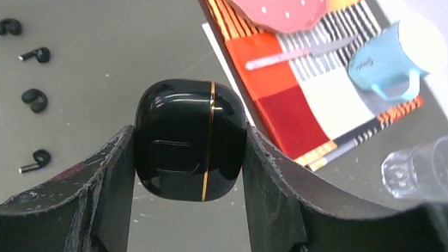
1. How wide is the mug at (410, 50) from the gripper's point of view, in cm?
About 8 cm.
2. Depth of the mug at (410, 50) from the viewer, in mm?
The camera is 434 mm from the mug at (410, 50).
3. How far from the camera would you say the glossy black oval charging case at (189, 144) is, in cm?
13 cm or so.
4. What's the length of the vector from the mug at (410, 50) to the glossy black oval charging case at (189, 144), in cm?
It's about 42 cm.
